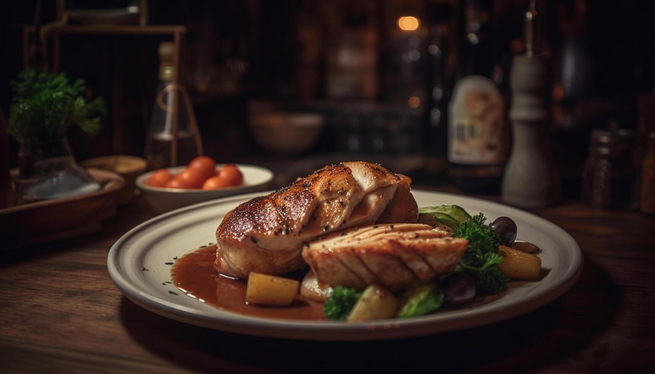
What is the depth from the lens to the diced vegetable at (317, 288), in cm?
66.9
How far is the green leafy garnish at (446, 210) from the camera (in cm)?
76.9
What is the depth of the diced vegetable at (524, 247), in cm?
72.9
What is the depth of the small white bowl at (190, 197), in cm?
86.3
